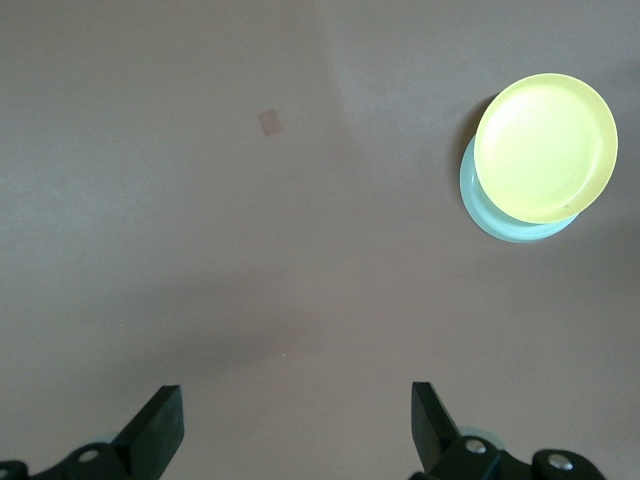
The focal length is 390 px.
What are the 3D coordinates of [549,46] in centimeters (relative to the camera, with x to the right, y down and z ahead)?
(29.3, -25.7, 49.8)

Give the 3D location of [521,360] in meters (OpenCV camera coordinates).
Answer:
(0.286, 0.168, 0.555)

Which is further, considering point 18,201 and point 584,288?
point 584,288

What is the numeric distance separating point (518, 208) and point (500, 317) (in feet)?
0.541

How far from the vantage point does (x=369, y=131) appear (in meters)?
0.505

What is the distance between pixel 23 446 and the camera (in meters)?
0.551

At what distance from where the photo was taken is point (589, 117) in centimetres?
46.4

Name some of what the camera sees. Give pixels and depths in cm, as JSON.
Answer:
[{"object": "yellow plate", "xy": [545, 147], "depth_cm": 47.1}]

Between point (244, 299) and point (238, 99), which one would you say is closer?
point (238, 99)

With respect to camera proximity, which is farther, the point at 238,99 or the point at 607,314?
the point at 607,314

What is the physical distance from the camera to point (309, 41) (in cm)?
48.8

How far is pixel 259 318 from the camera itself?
1.756ft

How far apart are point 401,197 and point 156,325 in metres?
0.378

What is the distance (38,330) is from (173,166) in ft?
0.972

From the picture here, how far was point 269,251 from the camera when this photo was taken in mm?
523

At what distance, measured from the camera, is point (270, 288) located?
530mm

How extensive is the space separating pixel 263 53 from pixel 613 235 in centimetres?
53.4

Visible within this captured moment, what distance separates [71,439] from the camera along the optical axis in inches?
21.71
